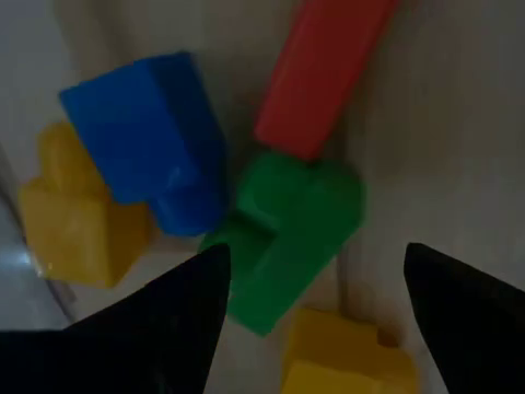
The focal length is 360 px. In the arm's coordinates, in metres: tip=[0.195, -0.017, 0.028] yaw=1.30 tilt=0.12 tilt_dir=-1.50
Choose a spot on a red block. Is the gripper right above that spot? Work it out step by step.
Red block: pixel (338, 26)
Going straight down, the gripper lands at: (325, 238)
Error right in the picture ≈ 0.001 m
Error up in the picture ≈ 0.068 m
Picture right, in the arm's axes = (cos(yaw), sin(yaw)) = (cos(1.30), sin(1.30)) = (0.267, 0.964)
Picture up, in the arm's axes = (-sin(yaw), cos(yaw)) = (-0.964, 0.267)
Move = error right × picture right + error up × picture up = 0.001 × (0.267, 0.964) + 0.068 × (-0.964, 0.267) = (-0.065, 0.019) m
Goal = tip + move = (0.195, -0.017) + (-0.065, 0.019) = (0.130, 0.002) m
Length of the move = √((-0.065)² + 0.019²) = 0.068 m
Lined up (within 0.02 m)? 0.068 ≥ 0.02, so no
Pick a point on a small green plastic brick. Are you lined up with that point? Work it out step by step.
Small green plastic brick: pixel (294, 222)
Going straight down, the gripper lands at: (325, 238)
Error right in the picture ≈ -0.011 m
Error up in the picture ≈ 0.006 m
Picture right, in the arm's axes = (cos(yaw), sin(yaw)) = (cos(1.30), sin(1.30)) = (0.267, 0.964)
Picture up, in the arm's axes = (-sin(yaw), cos(yaw)) = (-0.964, 0.267)
Move = error right × picture right + error up × picture up = -0.011 × (0.267, 0.964) + 0.006 × (-0.964, 0.267) = (-0.009, -0.009) m
Goal = tip + move = (0.195, -0.017) + (-0.009, -0.009) = (0.186, -0.026) m
Length of the move = √((-0.009)² + (-0.009)²) = 0.013 m
Lined up (within 0.02 m)? 0.013 < 0.02, so yes
